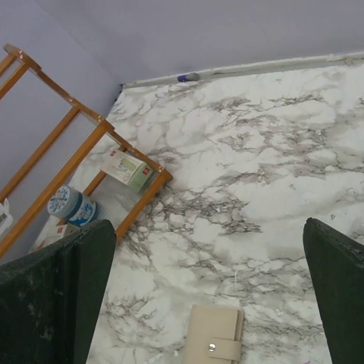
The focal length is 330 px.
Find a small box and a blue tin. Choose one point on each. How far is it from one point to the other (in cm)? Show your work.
Small box: at (129, 168), depth ≈ 63.3 cm
Blue tin: at (66, 203), depth ≈ 62.0 cm
Difference across the image ≈ 13.4 cm
Depth difference = 63.3 - 62.0 = 1.3 cm
Total distance = √(difference across the image² + depth difference²) = √(13.4² + 1.3²) = 13.5 cm
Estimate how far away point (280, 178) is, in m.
0.519
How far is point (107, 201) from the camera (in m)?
0.703
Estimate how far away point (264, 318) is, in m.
0.425
